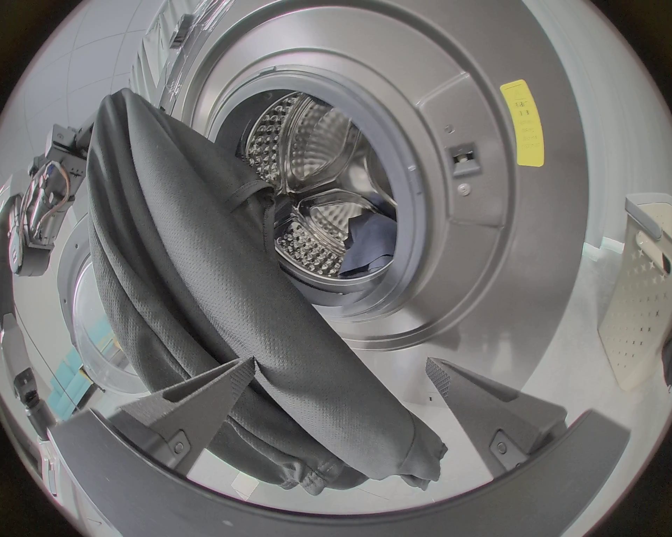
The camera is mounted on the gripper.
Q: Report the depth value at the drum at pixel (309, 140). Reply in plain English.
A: The drum at pixel (309, 140) lies at roughly 42.7 centimeters from the camera.
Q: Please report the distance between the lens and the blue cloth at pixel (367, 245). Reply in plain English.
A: As far as I can tell, the blue cloth at pixel (367, 245) is 33.2 centimeters from the camera.
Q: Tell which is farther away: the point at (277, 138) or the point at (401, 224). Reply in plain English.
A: Of the point at (277, 138) and the point at (401, 224), the more remote from the camera is the point at (277, 138).
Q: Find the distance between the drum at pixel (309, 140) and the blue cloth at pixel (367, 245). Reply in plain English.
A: distance from the drum at pixel (309, 140) to the blue cloth at pixel (367, 245) is roughly 34.6 centimeters
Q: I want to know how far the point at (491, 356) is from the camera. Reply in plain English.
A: Relative to the camera, the point at (491, 356) sits at a depth of 16.6 centimeters.
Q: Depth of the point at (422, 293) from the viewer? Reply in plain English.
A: The distance from the camera to the point at (422, 293) is 17.5 centimeters.
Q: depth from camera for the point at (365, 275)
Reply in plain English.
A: The z-distance from the camera to the point at (365, 275) is 31.0 centimeters.
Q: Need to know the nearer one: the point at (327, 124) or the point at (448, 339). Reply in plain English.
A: Of the point at (327, 124) and the point at (448, 339), the shallower in depth is the point at (448, 339).
